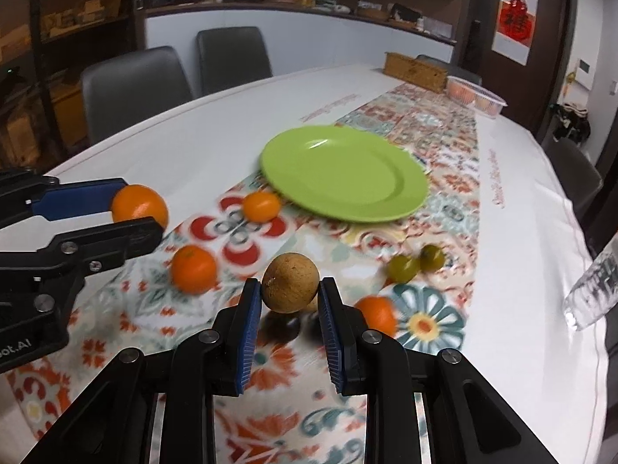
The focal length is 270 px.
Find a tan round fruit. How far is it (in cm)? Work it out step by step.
Location: (291, 277)
Opposite edges: (282, 313), (297, 253)
Span in the image = sqrt((297 - 282)^2 + (313 - 253)^2) = 62 px
True span ≈ 2.9 cm
Distance = focal length * true span / span in the image = 270 * 2.9 / 62 = 12.6 cm
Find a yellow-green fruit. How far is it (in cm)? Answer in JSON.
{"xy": [403, 267], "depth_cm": 21.7}
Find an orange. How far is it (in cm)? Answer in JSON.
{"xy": [194, 267], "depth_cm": 19.5}
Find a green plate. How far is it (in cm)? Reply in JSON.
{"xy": [340, 173], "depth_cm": 34.7}
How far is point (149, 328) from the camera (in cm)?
17.9
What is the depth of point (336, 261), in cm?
24.6
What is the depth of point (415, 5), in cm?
149.9
